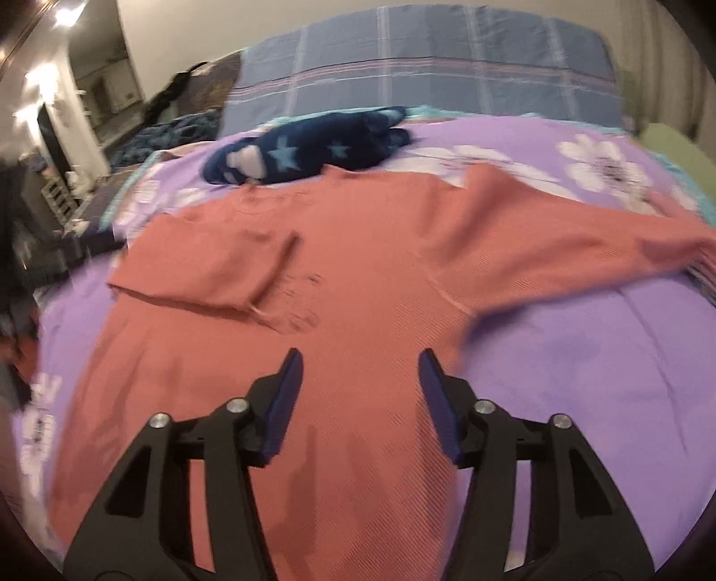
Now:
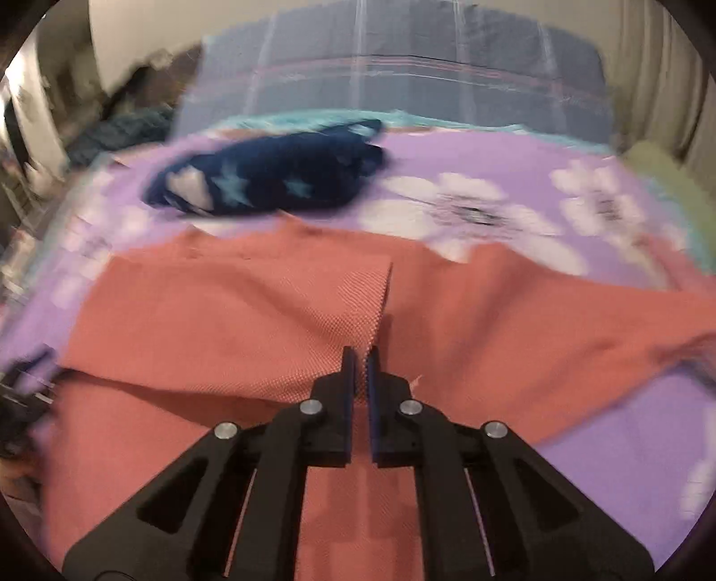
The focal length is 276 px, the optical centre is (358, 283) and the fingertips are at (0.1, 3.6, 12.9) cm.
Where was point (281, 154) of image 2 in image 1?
[323, 126]
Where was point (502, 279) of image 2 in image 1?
[494, 192]
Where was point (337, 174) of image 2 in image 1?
[370, 139]
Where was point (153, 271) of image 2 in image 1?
[210, 220]
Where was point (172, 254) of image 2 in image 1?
[232, 203]
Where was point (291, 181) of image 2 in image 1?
[333, 145]
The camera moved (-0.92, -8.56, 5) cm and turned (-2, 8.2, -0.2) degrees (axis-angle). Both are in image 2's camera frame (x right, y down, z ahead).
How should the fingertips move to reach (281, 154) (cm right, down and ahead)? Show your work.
Match in image 1: (323, 126)
Lens distortion: too large to triangulate
Depth: about 25.5 cm
Right of the camera: about -8.0 cm
Down from the camera: about -13.4 cm
Offset = (right, down, depth) - fingertips = (-8.0, -13.4, 25.5) - (0.1, 3.6, 12.9) = (-8.1, -17.0, 12.6) cm
Would closing now pinch that exact spot? no
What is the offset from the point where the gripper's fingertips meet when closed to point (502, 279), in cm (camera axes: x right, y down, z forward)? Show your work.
Match in image 1: (494, 192)
Lens distortion: too large to triangulate
Depth: about 16.6 cm
Right of the camera: about 9.6 cm
Down from the camera: about -0.2 cm
Offset = (right, down, depth) - fingertips = (9.6, -0.2, 16.6) - (0.1, 3.6, 12.9) = (9.5, -3.8, 3.7) cm
Would closing now pinch that exact spot? no
